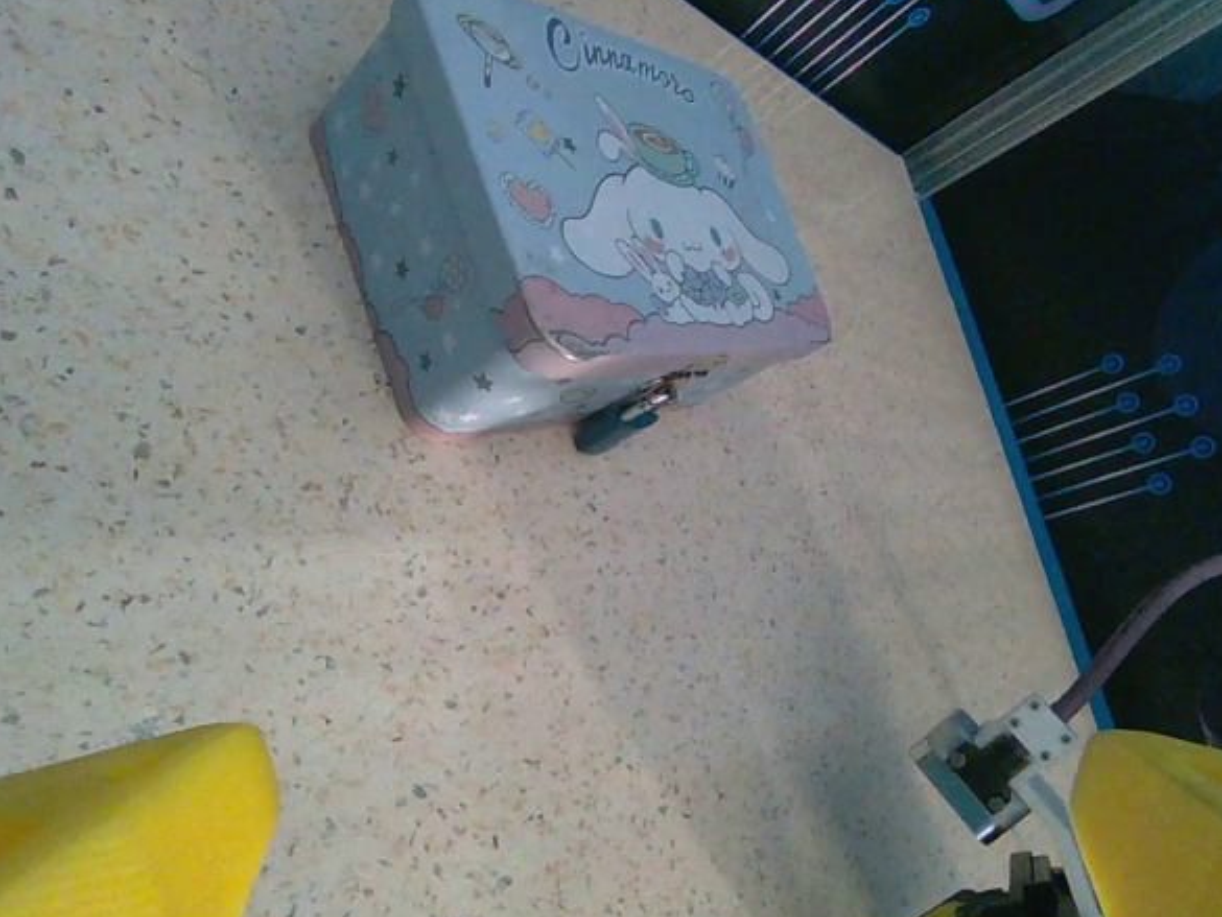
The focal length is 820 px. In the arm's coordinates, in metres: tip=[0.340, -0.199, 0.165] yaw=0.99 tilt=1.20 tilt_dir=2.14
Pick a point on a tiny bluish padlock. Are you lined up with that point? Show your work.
Tiny bluish padlock: pixel (613, 416)
Where the gripper would land if lowered straight down: (193, 856)
Error right in the image ≈ 0.097 m
Error up in the image ≈ 0.159 m
Image right, in the arm's axes = (cos(yaw), sin(yaw)) = (cos(0.99), sin(0.99)) = (0.549, 0.836)
Image up, in the arm's axes = (-sin(yaw), cos(yaw)) = (-0.836, 0.549)
Move = error right · image right + error up · image up = 0.097 · (0.549, 0.836) + 0.159 · (-0.836, 0.549) = (-0.080, 0.168) m
New position = tip + move = (0.340, -0.199) + (-0.080, 0.168) = (0.260, -0.031) m
Distance to move = √((-0.080)² + 0.168²) = 0.186 m
Lined up (within 0.02 m)? 0.186 ≥ 0.02, so no
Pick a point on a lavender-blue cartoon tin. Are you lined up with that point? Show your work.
Lavender-blue cartoon tin: pixel (567, 201)
Where the gripper would land if lowered straight down: (193, 856)
Error right in the image ≈ 0.028 m
Error up in the image ≈ 0.179 m
Image right, in the arm's axes = (cos(yaw), sin(yaw)) = (cos(0.99), sin(0.99)) = (0.549, 0.836)
Image up, in the arm's axes = (-sin(yaw), cos(yaw)) = (-0.836, 0.549)
Move = error right · image right + error up · image up = 0.028 · (0.549, 0.836) + 0.179 · (-0.836, 0.549) = (-0.134, 0.122) m
New position = tip + move = (0.340, -0.199) + (-0.134, 0.122) = (0.206, -0.077) m
Distance to move = √((-0.134)² + 0.122²) = 0.181 m
Lined up (within 0.02 m)? 0.181 ≥ 0.02, so no
